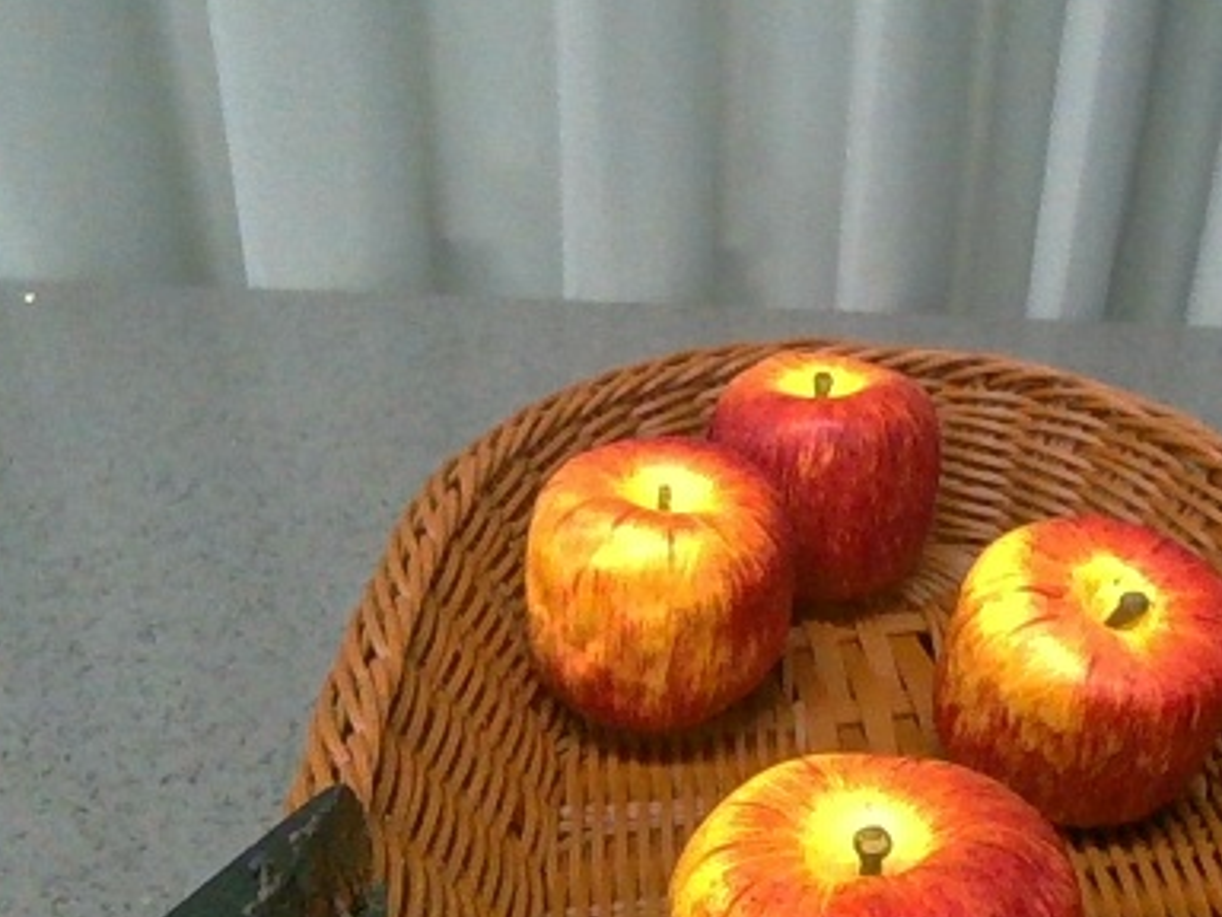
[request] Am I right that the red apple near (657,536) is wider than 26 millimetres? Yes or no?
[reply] yes
